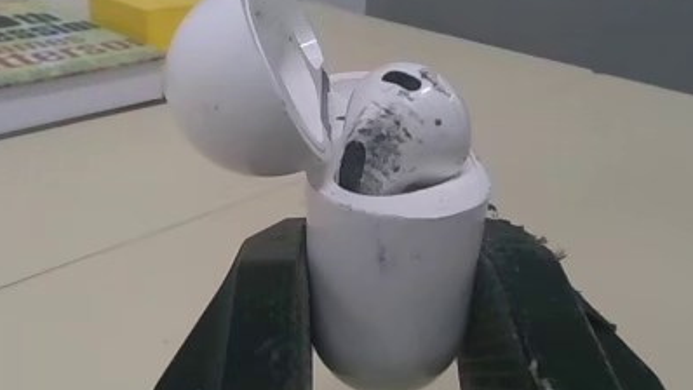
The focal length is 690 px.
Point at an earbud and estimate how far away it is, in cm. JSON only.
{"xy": [406, 126], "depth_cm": 7.1}
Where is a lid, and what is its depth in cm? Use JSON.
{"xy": [244, 61], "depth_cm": 6.7}
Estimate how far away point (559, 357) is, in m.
0.064
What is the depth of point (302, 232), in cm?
8.2
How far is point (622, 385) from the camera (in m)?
0.063
